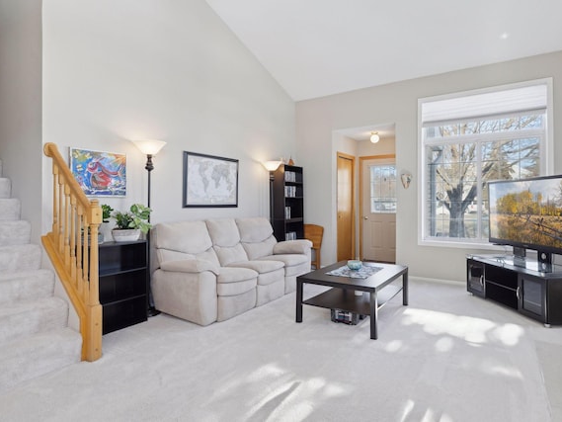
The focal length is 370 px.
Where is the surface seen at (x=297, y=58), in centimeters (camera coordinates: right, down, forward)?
(25, -231, 557)

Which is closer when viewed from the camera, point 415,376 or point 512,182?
point 415,376

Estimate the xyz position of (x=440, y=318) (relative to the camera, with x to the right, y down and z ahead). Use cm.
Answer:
(156, 105, 361)

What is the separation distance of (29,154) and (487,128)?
547cm

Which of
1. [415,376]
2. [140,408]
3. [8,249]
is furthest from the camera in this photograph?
[8,249]

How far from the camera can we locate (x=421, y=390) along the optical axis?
2.25m

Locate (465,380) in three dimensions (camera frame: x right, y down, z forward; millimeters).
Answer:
(1187, 1093, 2374)

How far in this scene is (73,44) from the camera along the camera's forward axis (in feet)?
11.0

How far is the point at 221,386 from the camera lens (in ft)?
7.51

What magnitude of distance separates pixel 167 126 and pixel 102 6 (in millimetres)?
1317

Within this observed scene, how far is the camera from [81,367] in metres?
2.54

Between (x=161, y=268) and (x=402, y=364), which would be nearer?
(x=402, y=364)

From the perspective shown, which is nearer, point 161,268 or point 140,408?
point 140,408

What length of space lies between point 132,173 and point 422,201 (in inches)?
157

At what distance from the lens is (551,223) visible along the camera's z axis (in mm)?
3781

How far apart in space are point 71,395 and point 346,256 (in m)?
5.38

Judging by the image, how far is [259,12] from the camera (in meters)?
4.84

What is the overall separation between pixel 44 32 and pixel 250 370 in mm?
3281

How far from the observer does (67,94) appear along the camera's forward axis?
331 centimetres

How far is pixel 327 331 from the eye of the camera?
3260mm

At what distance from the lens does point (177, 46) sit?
4411 millimetres

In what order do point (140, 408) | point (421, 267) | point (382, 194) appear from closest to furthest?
point (140, 408) → point (421, 267) → point (382, 194)

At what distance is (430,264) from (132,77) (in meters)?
4.59
